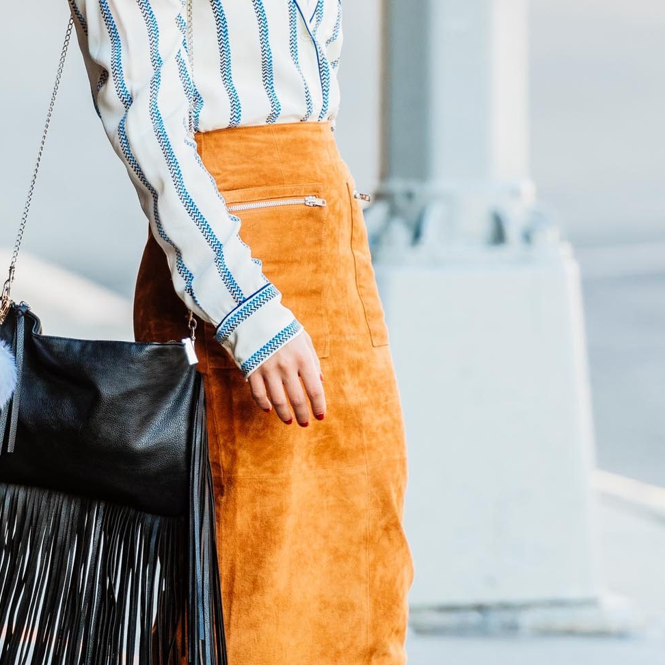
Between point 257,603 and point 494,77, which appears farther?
point 494,77

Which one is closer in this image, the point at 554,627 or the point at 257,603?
the point at 257,603

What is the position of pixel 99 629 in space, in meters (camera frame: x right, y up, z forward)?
(-0.33, -0.42, 5.68)

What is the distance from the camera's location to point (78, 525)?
5650mm

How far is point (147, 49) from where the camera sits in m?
5.46

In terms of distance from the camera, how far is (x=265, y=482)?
5.65 meters

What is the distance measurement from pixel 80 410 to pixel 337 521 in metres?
0.44

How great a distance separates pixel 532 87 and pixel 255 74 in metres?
49.9

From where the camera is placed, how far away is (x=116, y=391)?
5.49 meters

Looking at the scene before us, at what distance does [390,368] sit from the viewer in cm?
587

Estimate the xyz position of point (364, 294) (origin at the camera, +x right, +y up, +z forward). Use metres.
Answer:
(0.05, 0.06, 5.84)

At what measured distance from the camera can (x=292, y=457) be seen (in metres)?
5.68

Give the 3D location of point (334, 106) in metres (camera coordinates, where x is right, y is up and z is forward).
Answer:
(0.00, 0.33, 5.91)

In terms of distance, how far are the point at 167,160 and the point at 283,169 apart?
0.90 feet

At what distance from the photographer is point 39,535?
18.7 ft

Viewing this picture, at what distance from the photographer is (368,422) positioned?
19.0ft

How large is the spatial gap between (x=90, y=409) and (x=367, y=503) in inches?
19.0

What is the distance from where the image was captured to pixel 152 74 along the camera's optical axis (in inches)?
215

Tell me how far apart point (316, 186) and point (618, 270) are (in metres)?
25.7

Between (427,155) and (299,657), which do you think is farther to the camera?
(427,155)

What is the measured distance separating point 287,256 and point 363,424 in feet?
0.92
